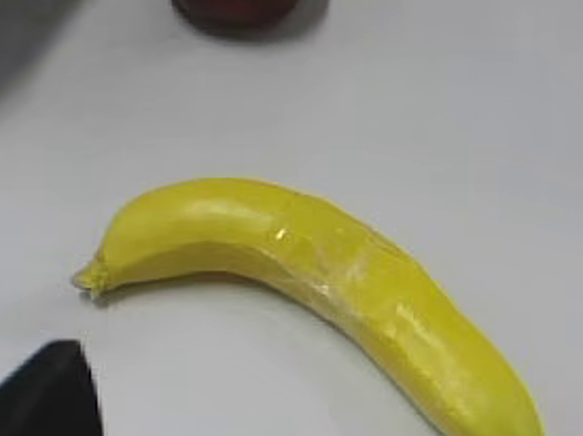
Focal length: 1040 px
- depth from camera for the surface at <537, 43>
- about 46.0 centimeters
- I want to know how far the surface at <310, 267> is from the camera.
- about 36.1 centimeters
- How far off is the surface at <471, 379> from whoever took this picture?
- about 33.2 centimeters
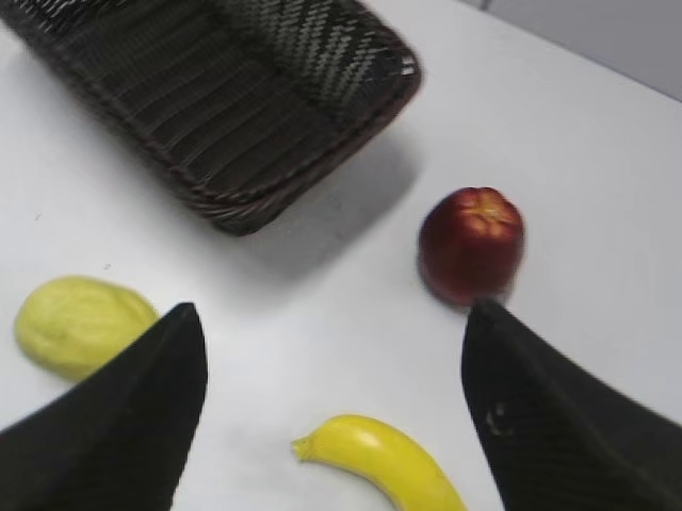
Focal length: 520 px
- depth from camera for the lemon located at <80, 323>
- about 28.5 centimeters
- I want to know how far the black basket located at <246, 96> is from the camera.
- about 40.3 centimeters
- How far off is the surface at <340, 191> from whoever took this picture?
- about 39.5 centimeters
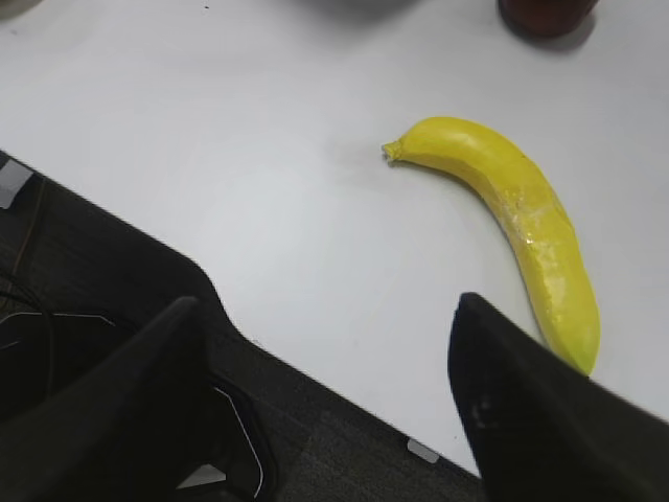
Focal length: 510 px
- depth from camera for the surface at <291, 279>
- about 31.0 centimeters
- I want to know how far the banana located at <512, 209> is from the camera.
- about 30.1 centimeters
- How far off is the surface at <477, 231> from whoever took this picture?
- about 32.3 centimeters
